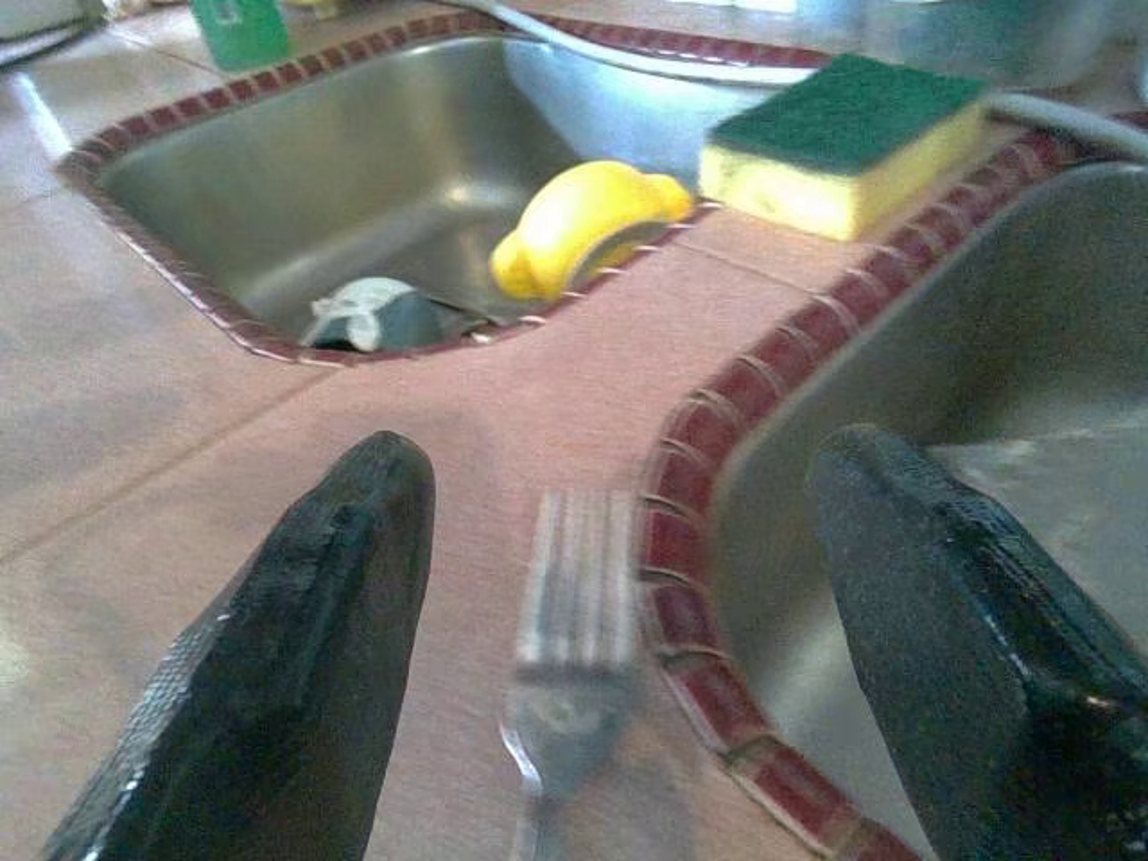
Input: Quick one: depth of the sponge @ 845,139 in mm?
Output: approximately 248 mm
Input: Determine whether the sponge @ 845,139 is narrower than 160 mm. Return a boolean.
Output: true
